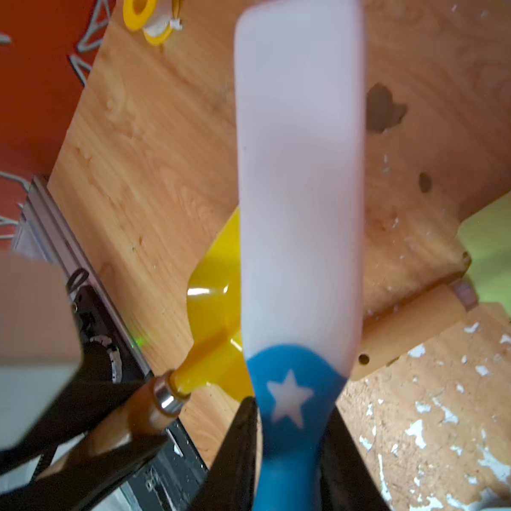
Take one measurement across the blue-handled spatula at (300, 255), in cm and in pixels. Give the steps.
True size ≈ 3.1 cm
Opposite edges: (241, 256), (361, 254)
Apparent size = √((361 - 241)² + (256 - 254)²) = 120 px
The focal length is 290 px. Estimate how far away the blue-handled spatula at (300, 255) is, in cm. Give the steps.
Depth = focal length · true size / apparent size = 290 · 3.1 / 120 = 7.5 cm
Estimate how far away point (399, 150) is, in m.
0.199
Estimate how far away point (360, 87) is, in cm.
7.0
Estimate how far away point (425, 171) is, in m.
0.192
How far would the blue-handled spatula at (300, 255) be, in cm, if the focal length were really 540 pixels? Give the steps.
Depth = focal length · true size / apparent size = 540 · 3.1 / 120 = 13.9 cm
